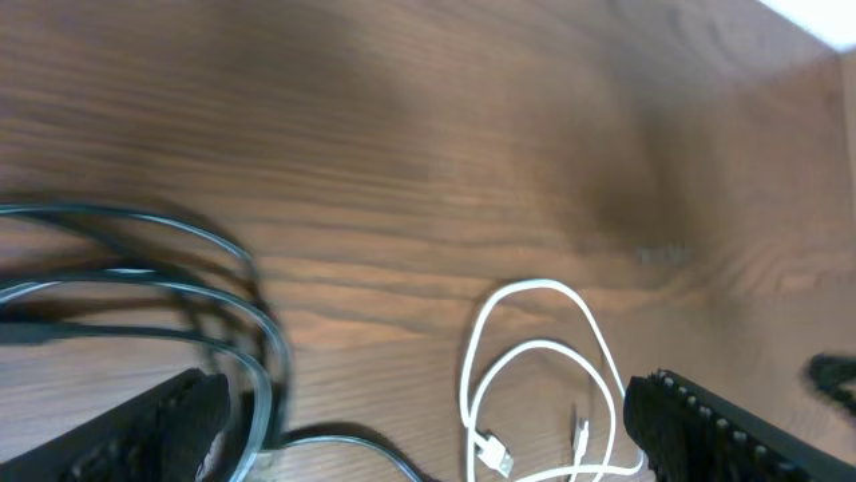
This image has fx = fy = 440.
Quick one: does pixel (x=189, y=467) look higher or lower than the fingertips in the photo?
In the photo, pixel (x=189, y=467) appears lower than the fingertips.
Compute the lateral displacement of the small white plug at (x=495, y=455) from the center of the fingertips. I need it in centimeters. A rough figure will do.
Close to 4 centimeters to the right.
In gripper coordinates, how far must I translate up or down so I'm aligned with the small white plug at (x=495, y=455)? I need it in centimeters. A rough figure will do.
Go 16 centimeters down.
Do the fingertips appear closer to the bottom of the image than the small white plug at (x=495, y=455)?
No.
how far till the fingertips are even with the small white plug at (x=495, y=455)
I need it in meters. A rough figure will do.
0.11 meters more.
